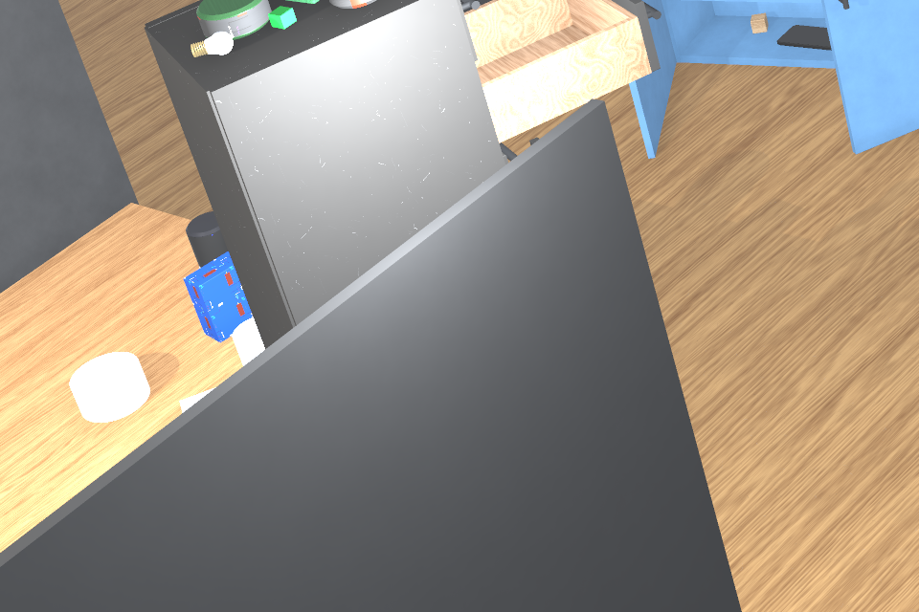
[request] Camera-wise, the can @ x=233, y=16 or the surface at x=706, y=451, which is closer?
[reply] The can @ x=233, y=16 is closer to the camera.
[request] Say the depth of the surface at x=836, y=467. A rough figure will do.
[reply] It's 3.8 m away.
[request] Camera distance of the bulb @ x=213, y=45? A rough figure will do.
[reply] It's roughly 2.7 m from the lens.
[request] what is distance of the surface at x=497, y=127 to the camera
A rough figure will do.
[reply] The camera is 2.9 m from the surface at x=497, y=127.
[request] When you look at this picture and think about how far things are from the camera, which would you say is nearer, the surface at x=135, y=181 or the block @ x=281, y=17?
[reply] The block @ x=281, y=17 is the nearer one.
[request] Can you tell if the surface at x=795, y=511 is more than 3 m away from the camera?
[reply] yes
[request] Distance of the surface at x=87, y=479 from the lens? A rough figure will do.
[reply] 3.2 m.
